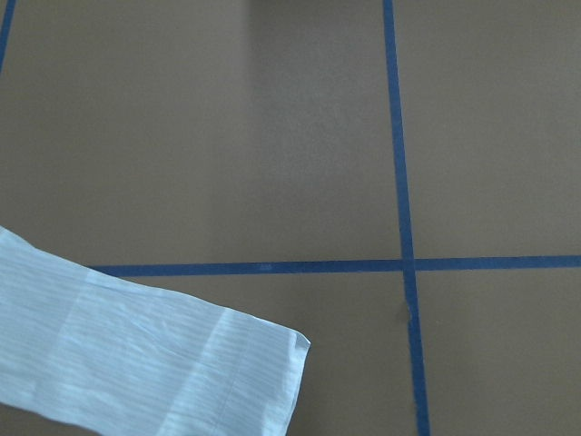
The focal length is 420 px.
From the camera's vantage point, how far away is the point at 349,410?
326 millimetres

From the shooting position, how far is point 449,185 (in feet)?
1.211

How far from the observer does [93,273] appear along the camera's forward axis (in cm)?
36.5

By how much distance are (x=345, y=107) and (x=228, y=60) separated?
4.96 inches

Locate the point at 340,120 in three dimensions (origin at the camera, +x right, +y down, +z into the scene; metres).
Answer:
(0.046, -0.090, 0.391)

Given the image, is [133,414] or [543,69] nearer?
[133,414]

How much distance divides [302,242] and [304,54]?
7.37 inches

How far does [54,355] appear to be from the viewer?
1.144 ft

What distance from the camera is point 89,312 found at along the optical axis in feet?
1.171

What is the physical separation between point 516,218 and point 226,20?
0.335 m

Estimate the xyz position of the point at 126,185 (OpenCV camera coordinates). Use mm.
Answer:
(-152, -28, 386)

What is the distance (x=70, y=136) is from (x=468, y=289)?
0.387m

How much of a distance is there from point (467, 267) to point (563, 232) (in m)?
0.087

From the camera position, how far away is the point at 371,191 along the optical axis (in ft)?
1.219

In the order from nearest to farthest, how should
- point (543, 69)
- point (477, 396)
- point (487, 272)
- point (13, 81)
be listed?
point (477, 396), point (487, 272), point (543, 69), point (13, 81)

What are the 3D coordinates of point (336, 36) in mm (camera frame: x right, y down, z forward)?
(44, -178, 414)

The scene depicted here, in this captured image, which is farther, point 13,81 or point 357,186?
point 13,81

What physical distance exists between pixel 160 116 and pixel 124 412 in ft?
0.857

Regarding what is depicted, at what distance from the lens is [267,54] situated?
41.3 centimetres

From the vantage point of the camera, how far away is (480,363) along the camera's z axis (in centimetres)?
33.0

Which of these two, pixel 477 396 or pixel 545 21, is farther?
pixel 545 21

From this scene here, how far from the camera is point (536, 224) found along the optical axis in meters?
0.356

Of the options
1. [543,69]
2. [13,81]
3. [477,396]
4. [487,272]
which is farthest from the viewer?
[13,81]
